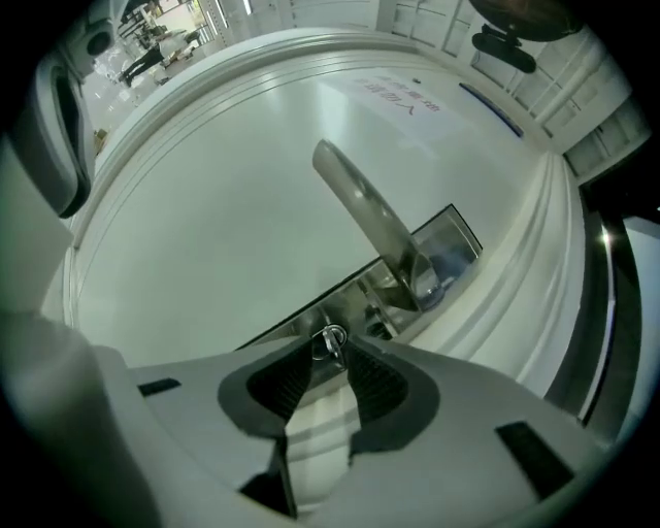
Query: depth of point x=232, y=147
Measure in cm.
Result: About 18.8 centimetres.
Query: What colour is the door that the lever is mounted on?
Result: White
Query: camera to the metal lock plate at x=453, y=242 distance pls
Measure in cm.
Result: About 14.4 centimetres.
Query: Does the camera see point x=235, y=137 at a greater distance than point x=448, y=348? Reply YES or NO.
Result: YES.
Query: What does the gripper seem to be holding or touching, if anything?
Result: Possibly a small metal key or ring at the lock
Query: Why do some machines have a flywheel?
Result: A flywheel stores rotational energy and helps keep the machine's speed steady.
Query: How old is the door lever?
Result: I can't tell the lever's age from the photo.
